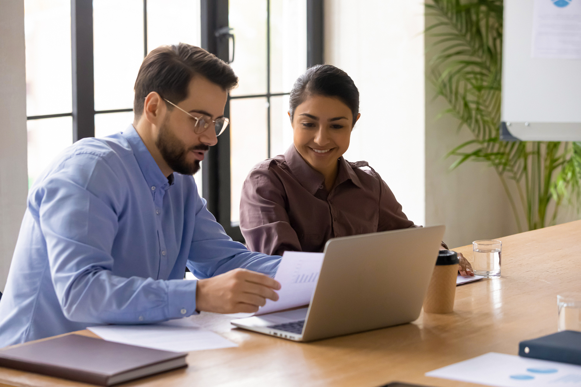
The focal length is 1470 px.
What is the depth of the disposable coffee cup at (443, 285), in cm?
271.2
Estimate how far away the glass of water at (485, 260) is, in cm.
301.2
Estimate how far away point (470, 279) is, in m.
2.966
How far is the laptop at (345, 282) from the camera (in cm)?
257.2
